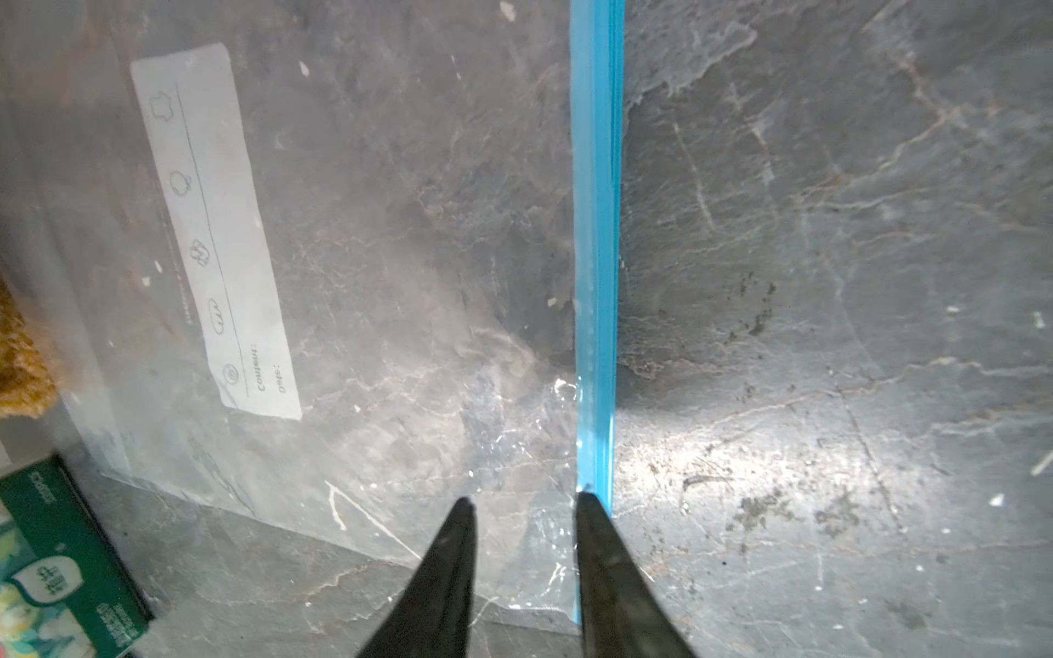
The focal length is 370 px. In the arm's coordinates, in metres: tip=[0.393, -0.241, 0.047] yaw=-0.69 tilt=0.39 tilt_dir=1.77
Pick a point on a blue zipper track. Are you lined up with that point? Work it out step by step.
Blue zipper track: at (605, 126)
Spot straight below the gripper: (553, 453)
Error right in the image ≈ 0.013 m
Error up in the image ≈ 0.093 m
Image right, in the arm's axes = (cos(yaw), sin(yaw)) = (cos(-0.69), sin(-0.69)) = (0.771, -0.637)
Image up, in the arm's axes = (-sin(yaw), cos(yaw)) = (0.637, 0.771)
Move = error right · image right + error up · image up = 0.013 · (0.771, -0.637) + 0.093 · (0.637, 0.771) = (0.069, 0.063) m
New position = tip + move = (0.393, -0.241) + (0.069, 0.063) = (0.462, -0.178) m
Length of the move = √(0.069² + 0.063²) = 0.093 m
Lined up (within 0.02 m)? 0.093 ≥ 0.02, so no
